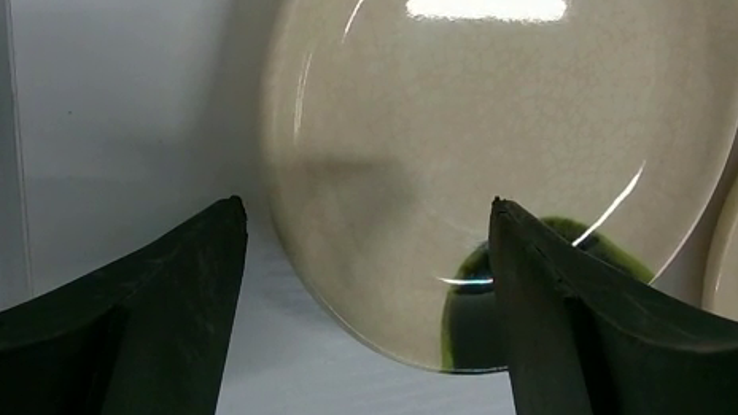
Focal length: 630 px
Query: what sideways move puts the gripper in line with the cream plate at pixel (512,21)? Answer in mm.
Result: Something like 40 mm right.
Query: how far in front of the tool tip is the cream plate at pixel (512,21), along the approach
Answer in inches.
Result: It's 2.0 in.
